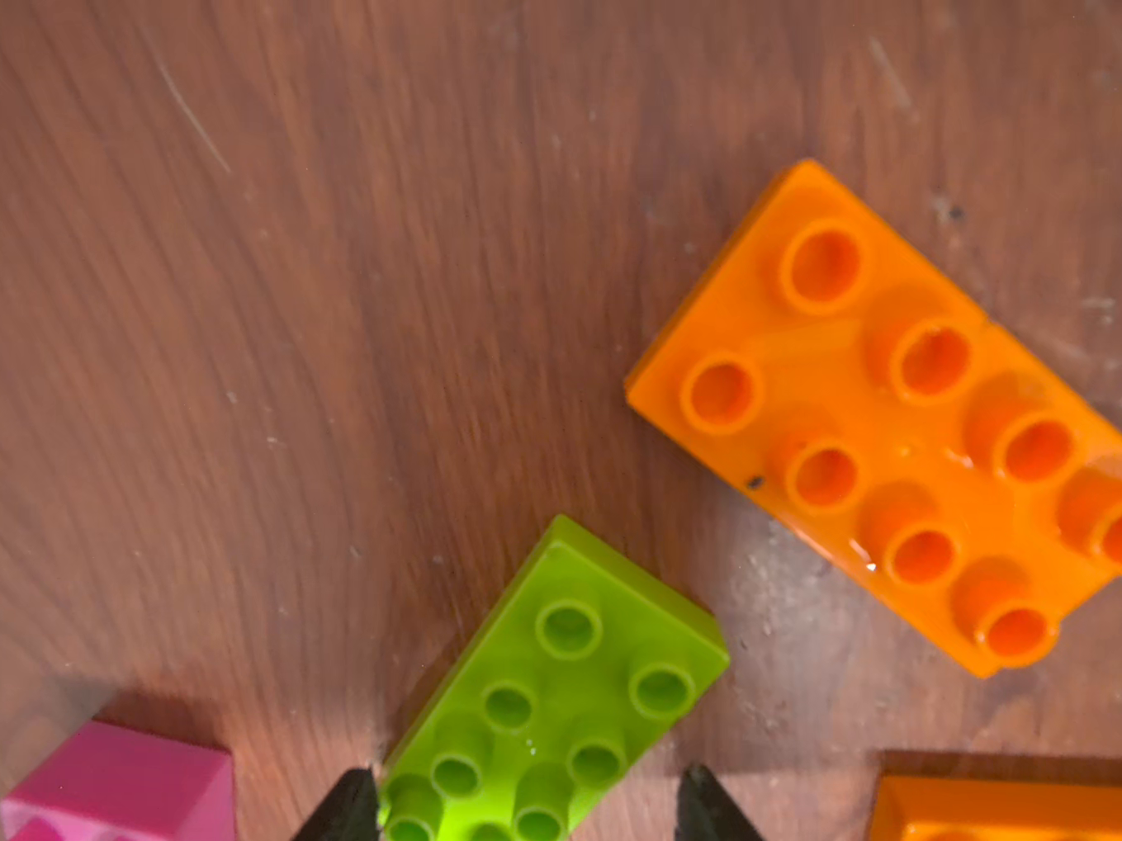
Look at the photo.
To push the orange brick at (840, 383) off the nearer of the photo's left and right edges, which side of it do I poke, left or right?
Left
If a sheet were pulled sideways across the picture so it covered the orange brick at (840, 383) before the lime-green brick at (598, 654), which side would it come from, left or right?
Right
